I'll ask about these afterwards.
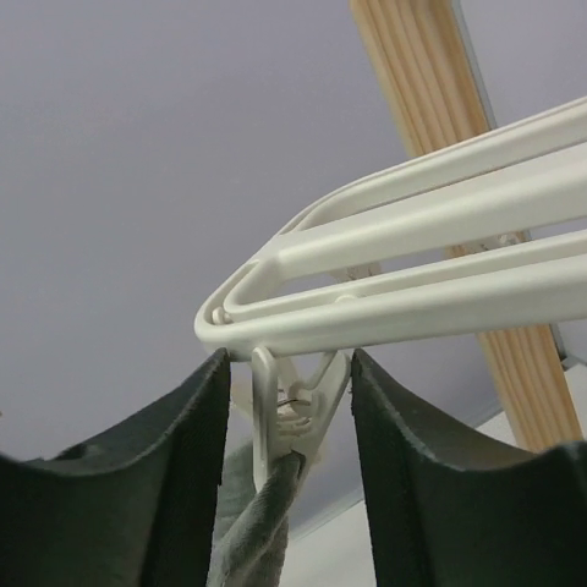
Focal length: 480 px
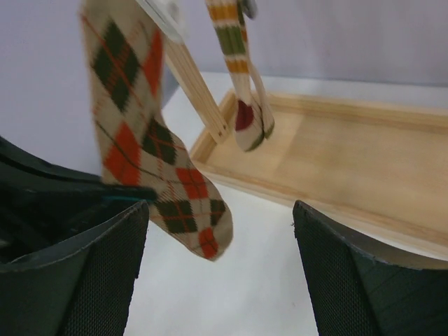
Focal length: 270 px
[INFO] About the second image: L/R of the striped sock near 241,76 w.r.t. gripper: right
